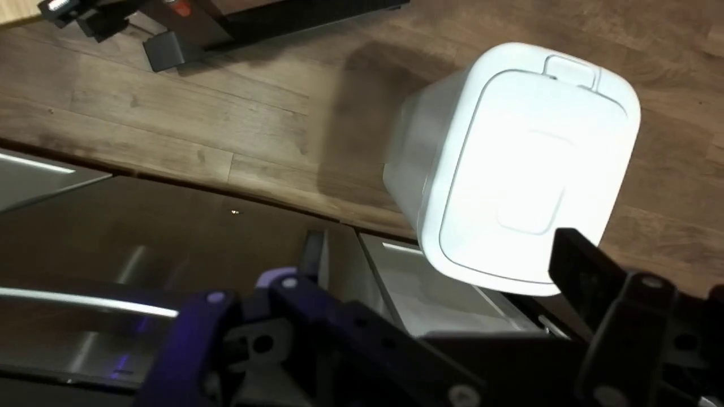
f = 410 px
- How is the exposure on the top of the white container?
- Overexposed and very bright.
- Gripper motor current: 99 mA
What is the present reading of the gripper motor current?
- The gripper motor current reads 99 mA.
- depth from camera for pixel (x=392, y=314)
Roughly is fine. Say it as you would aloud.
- Twenty-five inches.
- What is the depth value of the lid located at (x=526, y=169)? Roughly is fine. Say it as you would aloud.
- Twenty-six inches.
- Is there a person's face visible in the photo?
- No, there is no person's face visible in the photo.
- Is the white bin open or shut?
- The white bin is shut.
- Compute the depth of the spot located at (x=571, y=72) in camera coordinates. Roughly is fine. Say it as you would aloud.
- Twenty-five inches.
